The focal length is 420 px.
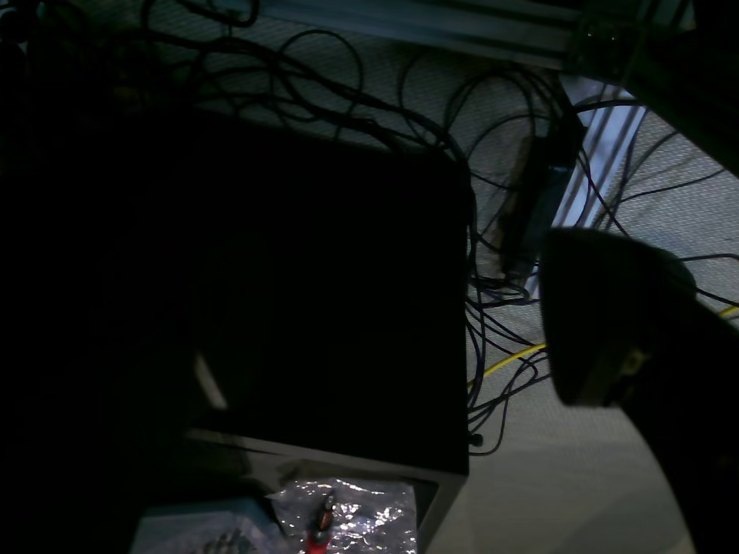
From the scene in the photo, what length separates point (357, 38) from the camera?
56.1cm

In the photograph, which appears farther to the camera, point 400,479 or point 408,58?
point 408,58

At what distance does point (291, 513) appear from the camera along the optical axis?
1.008ft

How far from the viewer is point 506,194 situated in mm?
627

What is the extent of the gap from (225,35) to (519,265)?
536 millimetres

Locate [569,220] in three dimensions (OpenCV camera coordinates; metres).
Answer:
(0.295, -0.084, 0.586)

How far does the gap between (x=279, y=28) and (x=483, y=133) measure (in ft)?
1.01

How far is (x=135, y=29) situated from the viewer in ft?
2.04

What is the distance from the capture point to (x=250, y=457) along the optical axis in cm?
27.2

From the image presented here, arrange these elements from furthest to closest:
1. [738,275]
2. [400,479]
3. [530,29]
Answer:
[738,275] → [530,29] → [400,479]

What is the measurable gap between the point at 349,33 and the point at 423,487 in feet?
1.79

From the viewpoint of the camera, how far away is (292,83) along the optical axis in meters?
0.62

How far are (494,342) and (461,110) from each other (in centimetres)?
43.2

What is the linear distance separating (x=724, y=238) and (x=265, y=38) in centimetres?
75.6

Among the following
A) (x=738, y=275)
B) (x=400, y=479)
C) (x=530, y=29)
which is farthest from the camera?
(x=738, y=275)

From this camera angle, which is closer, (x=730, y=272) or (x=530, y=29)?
(x=530, y=29)

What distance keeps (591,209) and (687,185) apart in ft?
0.53

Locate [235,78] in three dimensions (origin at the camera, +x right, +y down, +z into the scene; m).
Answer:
(-0.190, -0.286, 0.631)

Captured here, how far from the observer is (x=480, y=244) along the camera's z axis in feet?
2.24

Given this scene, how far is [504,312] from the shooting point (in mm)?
751

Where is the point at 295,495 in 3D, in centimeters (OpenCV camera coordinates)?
(-4.9, 14.9, 29.1)

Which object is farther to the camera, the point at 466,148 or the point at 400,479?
the point at 466,148

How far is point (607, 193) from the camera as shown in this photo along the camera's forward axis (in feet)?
1.89
